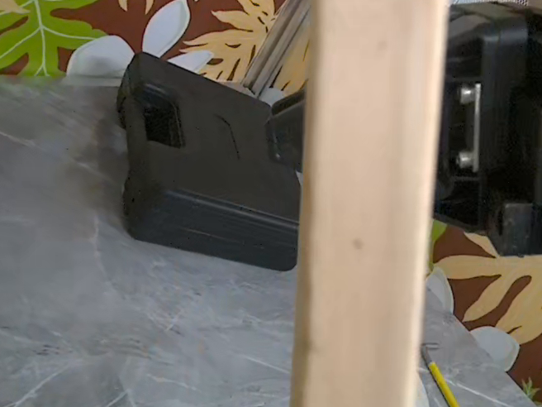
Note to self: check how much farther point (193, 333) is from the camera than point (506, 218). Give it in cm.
32.7 cm.
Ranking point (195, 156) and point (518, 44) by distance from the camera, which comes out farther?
Point (195, 156).
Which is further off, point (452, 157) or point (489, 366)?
Point (489, 366).
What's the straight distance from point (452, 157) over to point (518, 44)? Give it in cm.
3.8 cm.
